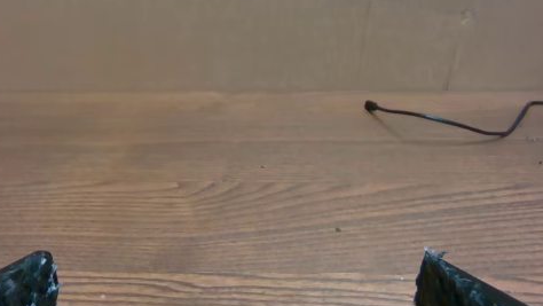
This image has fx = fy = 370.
Estimate depth: the point at (235, 272).
Answer:
approximately 0.302 metres
Estimate the distance from the camera to the point at (281, 273).
Answer:
approximately 0.303 metres
depth from camera for the point at (258, 142)
Answer:
approximately 0.478 metres
Looking at this photo, what's the depth of the point at (28, 232)?
Answer:
approximately 0.330 metres
The point at (48, 169) or the point at (58, 23): which one is nearer the camera?
Answer:
the point at (48, 169)
Could you estimate how far the point at (304, 57) is from the camera?
Answer:
approximately 0.597 metres
